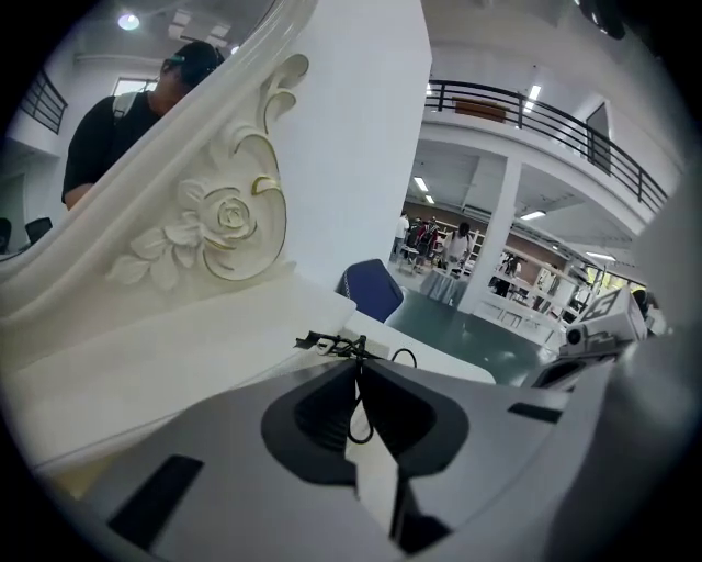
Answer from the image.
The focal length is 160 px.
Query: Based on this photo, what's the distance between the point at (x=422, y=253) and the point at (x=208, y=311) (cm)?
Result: Somewhere around 412.3 centimetres.
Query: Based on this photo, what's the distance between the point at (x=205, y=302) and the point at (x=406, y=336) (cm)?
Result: Somewhere around 35.1 centimetres.
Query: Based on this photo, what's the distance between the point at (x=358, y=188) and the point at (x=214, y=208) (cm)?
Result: Somewhere around 36.5 centimetres.
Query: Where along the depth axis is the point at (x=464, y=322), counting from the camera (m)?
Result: I'd say 2.104 metres.
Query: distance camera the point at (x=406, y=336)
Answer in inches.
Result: It's about 13.1 inches away.
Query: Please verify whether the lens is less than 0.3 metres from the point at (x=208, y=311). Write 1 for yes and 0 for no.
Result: 1
